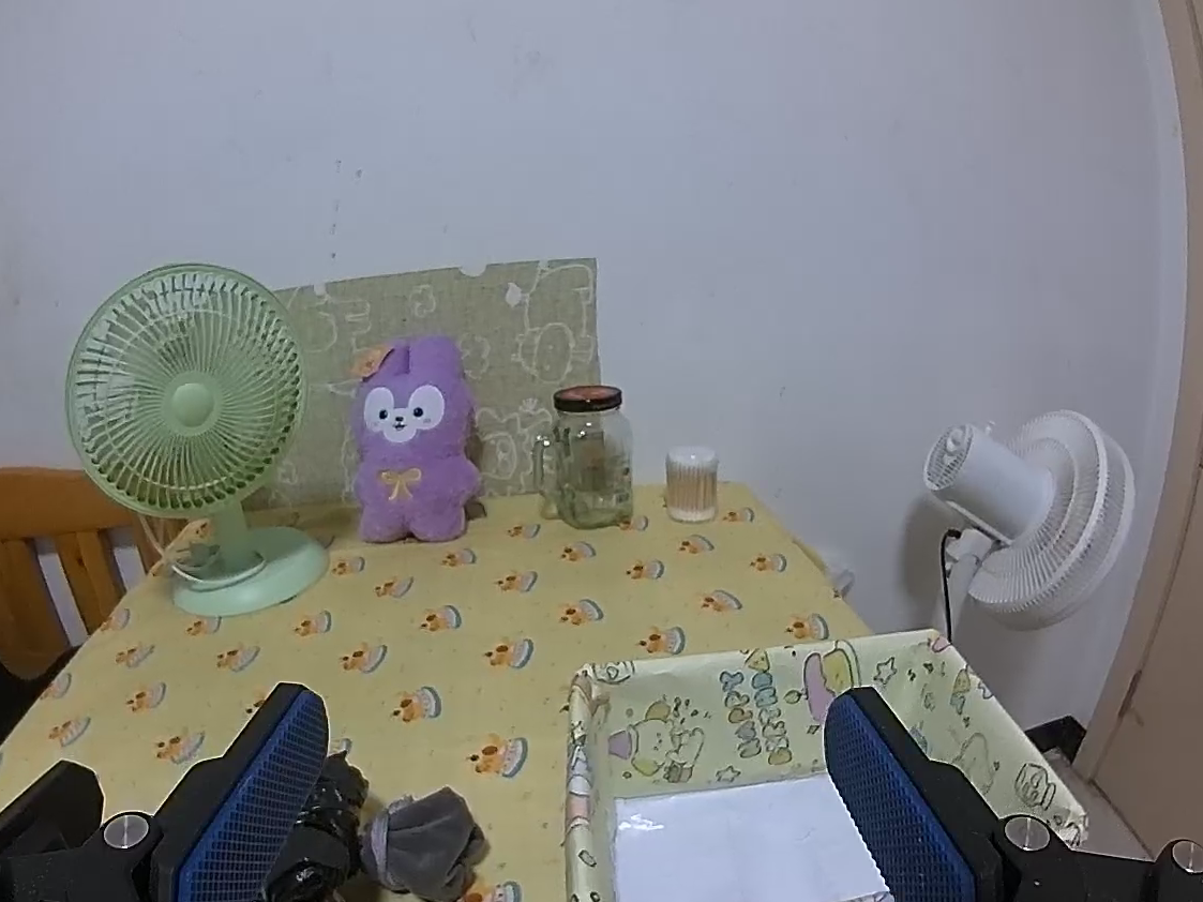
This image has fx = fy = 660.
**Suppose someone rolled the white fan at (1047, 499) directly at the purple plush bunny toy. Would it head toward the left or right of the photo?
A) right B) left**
B

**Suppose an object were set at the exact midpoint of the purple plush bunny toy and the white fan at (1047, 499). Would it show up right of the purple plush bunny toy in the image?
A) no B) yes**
B

